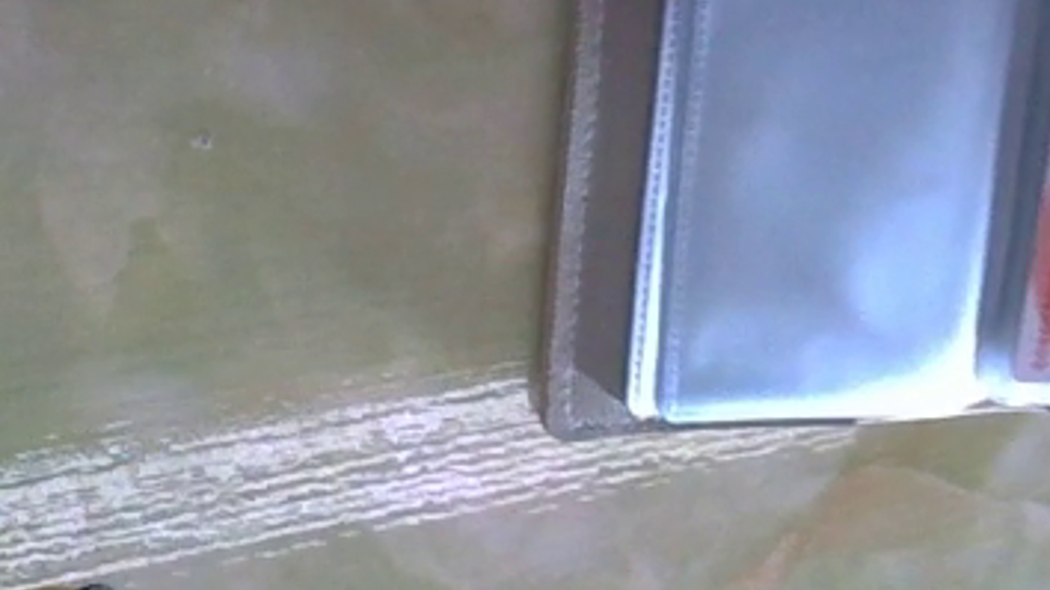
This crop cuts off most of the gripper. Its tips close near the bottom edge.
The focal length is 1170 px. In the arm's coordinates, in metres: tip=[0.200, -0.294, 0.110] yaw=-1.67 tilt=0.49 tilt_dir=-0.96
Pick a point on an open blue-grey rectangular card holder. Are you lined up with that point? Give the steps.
Open blue-grey rectangular card holder: at (950, 114)
Where the gripper would land: (469, 289)
Error right in the image ≈ 0.080 m
Error up in the image ≈ 0.026 m
Image right, in the arm's axes = (cos(yaw), sin(yaw)) = (cos(-1.67), sin(-1.67)) = (-0.099, -0.995)
Image up, in the arm's axes = (-sin(yaw), cos(yaw)) = (0.995, -0.099)
Move = error right × image right + error up × image up = 0.080 × (-0.099, -0.995) + 0.026 × (0.995, -0.099) = (0.018, -0.082) m
Goal = tip + move = (0.200, -0.294) + (0.018, -0.082) = (0.218, -0.376) m
Distance to move = √(0.018² + (-0.082)²) = 0.084 m
Lined up (within 0.02 m)? 0.084 ≥ 0.02, so no
